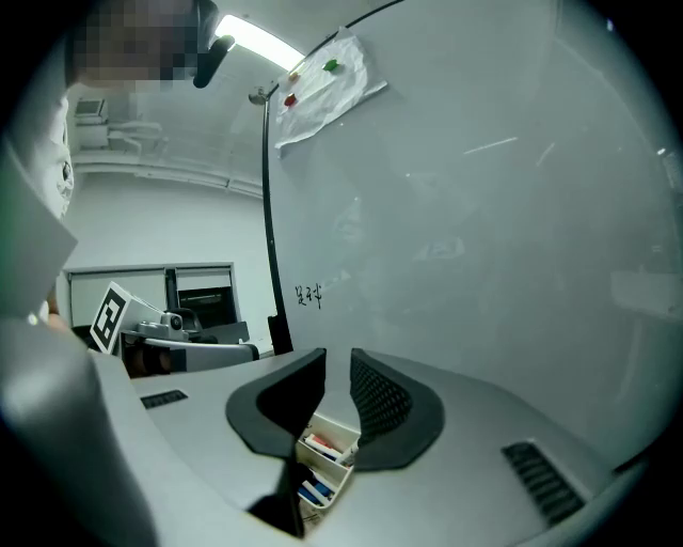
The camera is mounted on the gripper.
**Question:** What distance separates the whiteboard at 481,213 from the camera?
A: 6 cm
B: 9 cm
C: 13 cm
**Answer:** B: 9 cm

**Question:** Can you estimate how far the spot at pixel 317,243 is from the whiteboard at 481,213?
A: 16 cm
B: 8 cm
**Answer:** A: 16 cm

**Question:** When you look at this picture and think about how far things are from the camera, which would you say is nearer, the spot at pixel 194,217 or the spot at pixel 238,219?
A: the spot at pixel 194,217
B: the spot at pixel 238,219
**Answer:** A: the spot at pixel 194,217

